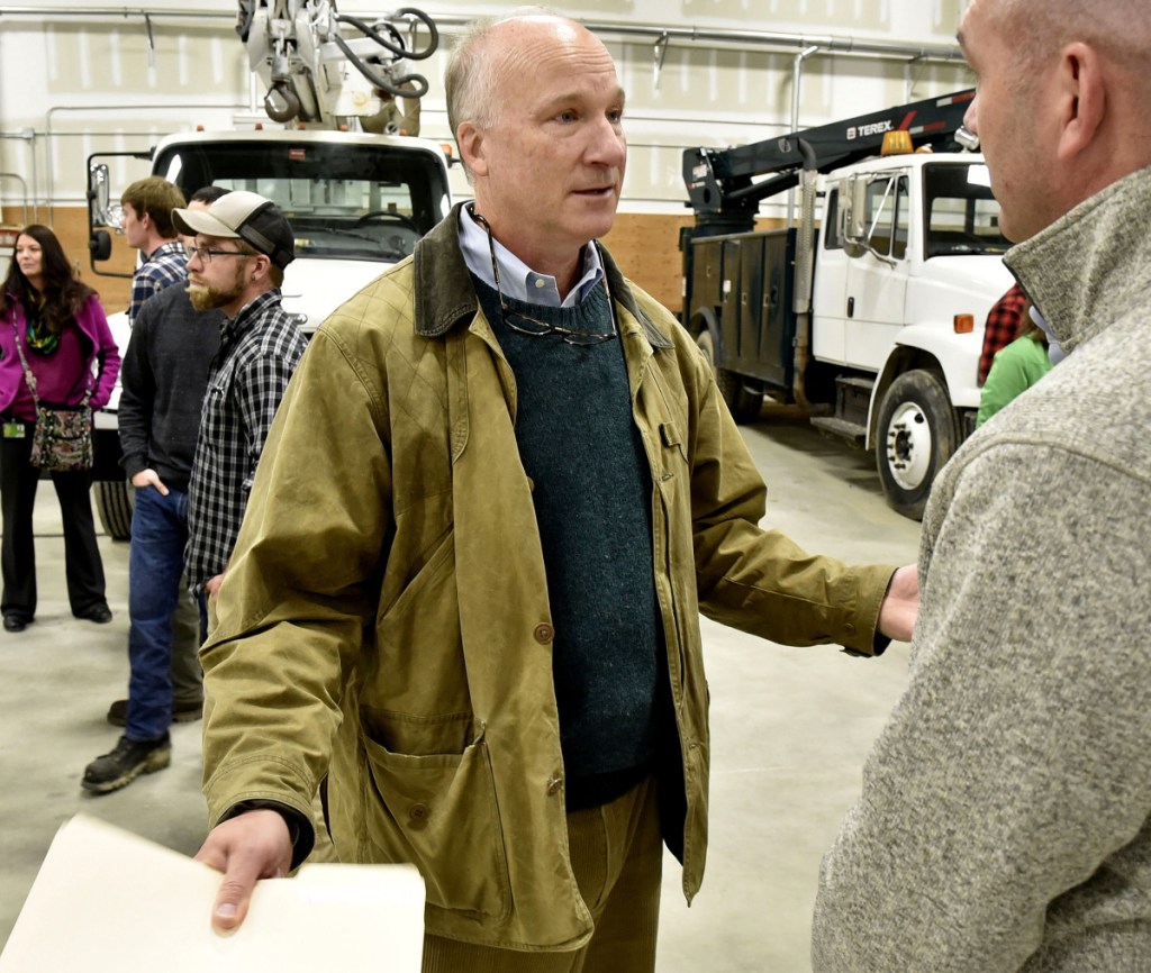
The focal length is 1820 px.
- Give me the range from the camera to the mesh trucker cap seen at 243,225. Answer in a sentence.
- By my estimate, the mesh trucker cap seen at 243,225 is 14.6 feet from the camera.
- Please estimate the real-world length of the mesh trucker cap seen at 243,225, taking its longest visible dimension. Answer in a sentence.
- In real life, the mesh trucker cap seen at 243,225 is about 1.0 feet long.
